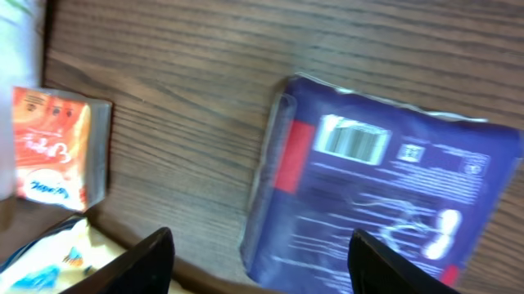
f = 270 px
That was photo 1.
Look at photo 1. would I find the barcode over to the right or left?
right
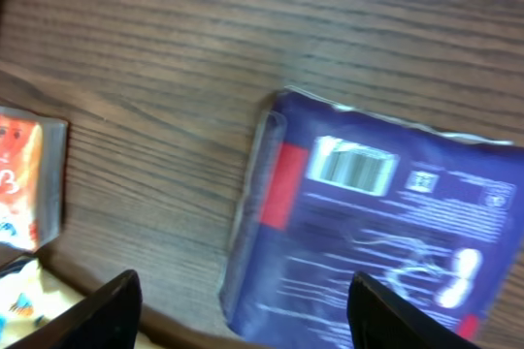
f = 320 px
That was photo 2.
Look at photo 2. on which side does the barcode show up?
right
